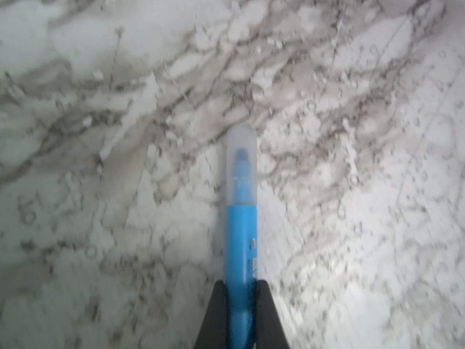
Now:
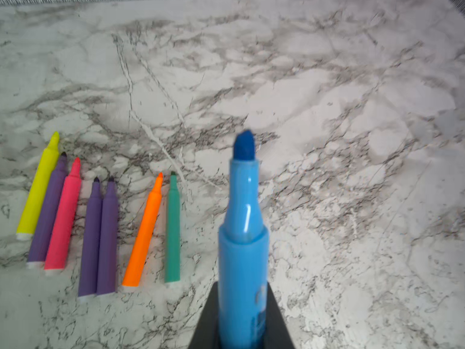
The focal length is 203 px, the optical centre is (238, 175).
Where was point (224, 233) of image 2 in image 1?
moved
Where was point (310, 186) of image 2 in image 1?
[250, 81]
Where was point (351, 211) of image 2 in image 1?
[343, 127]
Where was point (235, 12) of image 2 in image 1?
out of view
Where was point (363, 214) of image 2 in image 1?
[370, 129]
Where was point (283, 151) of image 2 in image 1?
[180, 1]
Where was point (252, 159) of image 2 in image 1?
moved
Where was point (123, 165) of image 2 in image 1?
out of view
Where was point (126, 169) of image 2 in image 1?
out of view
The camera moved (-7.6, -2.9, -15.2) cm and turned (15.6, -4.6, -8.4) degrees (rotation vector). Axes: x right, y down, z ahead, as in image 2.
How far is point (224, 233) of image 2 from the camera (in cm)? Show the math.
In image 1: it moved, so can't triangulate
Depth ≈ 5.8 cm
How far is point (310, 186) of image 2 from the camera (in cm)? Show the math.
In image 1: (250, 81)
Lens distortion: small, but non-square pixels can throw off triangulation
Depth ≈ 27.5 cm
